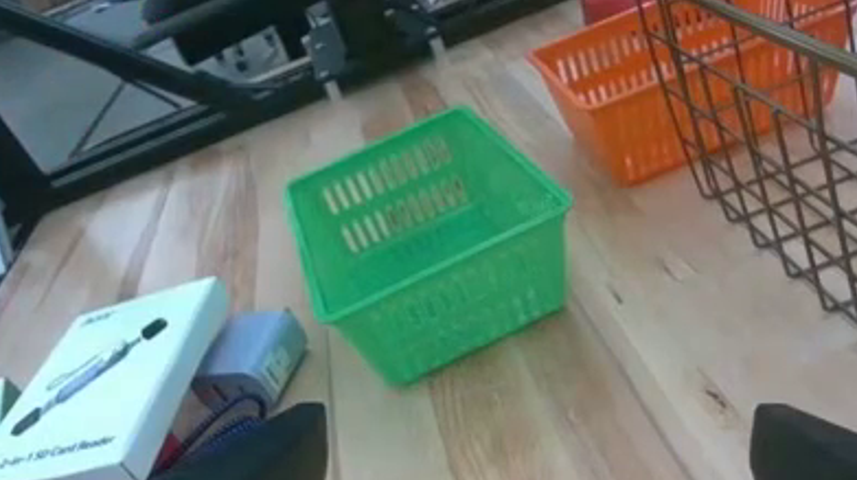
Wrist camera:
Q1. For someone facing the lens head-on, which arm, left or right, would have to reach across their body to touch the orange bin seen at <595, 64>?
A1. right

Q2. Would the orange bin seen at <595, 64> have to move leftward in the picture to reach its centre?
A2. yes

